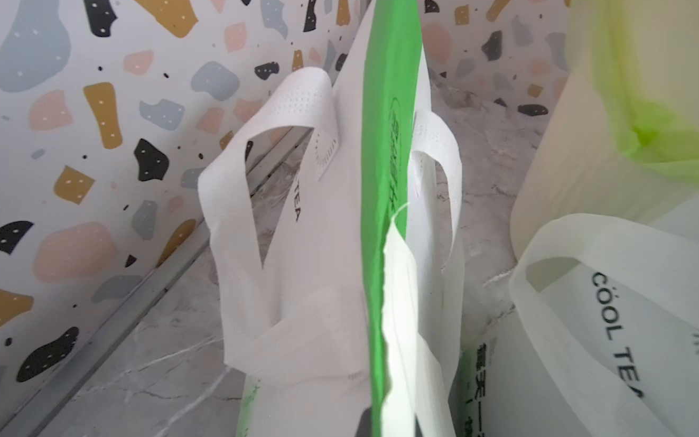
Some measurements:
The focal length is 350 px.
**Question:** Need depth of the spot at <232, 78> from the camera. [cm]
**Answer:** 39.3 centimetres.

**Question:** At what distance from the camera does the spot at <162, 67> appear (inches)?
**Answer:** 12.7 inches.

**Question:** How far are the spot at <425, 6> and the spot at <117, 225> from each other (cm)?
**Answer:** 48.7 centimetres.

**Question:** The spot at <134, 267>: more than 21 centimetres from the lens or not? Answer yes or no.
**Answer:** Yes.

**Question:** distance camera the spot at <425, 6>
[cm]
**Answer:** 53.8 centimetres.

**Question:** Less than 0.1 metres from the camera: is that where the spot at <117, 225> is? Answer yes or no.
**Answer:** No.

